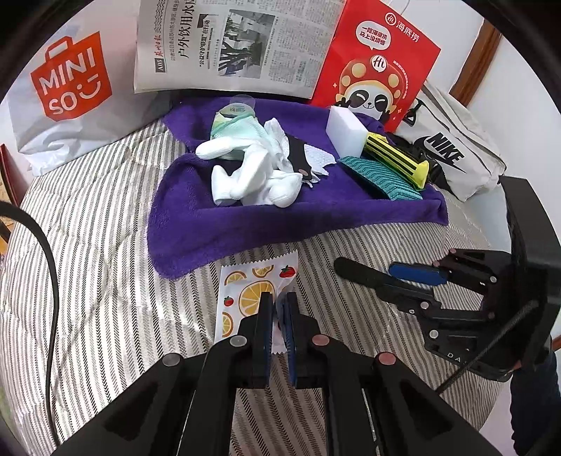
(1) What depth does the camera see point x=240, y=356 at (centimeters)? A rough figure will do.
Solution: 7
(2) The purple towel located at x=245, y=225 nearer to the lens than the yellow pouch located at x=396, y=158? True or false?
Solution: true
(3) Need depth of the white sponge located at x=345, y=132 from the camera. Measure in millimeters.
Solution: 247
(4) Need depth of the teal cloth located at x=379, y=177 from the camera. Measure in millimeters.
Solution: 209
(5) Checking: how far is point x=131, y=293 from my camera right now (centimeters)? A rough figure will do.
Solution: 13
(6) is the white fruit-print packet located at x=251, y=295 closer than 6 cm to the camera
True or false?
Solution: false
